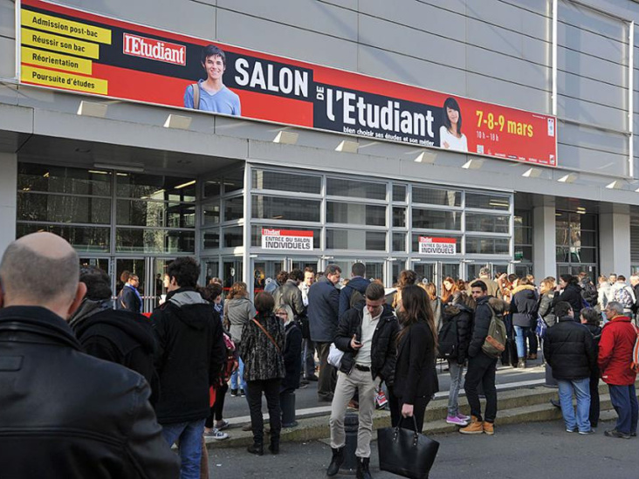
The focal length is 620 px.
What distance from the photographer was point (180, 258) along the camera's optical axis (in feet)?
16.9

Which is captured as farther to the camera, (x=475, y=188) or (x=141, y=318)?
(x=475, y=188)

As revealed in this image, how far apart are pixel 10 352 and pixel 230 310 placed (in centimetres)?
646

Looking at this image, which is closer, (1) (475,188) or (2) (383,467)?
(2) (383,467)

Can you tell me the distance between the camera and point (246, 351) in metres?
6.81

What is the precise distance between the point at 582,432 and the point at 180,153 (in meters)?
9.32

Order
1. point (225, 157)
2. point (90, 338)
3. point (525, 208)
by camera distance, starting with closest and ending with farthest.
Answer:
point (90, 338)
point (225, 157)
point (525, 208)

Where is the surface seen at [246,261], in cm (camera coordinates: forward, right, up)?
(1397, -165, -49)

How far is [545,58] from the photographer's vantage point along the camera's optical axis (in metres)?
21.5

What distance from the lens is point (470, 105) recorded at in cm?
1927

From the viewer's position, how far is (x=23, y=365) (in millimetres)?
1657

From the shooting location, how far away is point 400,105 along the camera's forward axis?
17697 mm

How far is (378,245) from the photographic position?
16.5 meters

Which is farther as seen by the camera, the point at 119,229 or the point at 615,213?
the point at 615,213

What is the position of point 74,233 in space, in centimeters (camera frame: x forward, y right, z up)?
(1458, -576, 14)

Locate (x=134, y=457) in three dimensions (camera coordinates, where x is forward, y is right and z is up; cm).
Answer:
(174, -52, -61)

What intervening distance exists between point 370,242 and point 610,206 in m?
11.9

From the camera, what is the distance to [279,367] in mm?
6759

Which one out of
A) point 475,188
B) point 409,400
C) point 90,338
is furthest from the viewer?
point 475,188

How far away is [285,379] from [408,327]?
2113mm

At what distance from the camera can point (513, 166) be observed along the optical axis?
804 inches

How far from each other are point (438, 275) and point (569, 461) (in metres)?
10.7

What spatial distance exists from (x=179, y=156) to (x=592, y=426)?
381 inches
